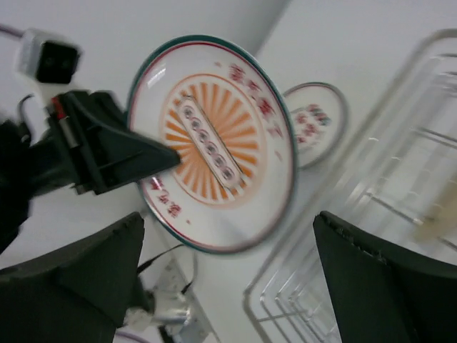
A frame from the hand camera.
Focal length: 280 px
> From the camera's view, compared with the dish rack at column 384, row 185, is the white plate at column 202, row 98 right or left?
left
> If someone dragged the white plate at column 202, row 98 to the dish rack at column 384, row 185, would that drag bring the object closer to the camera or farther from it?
farther
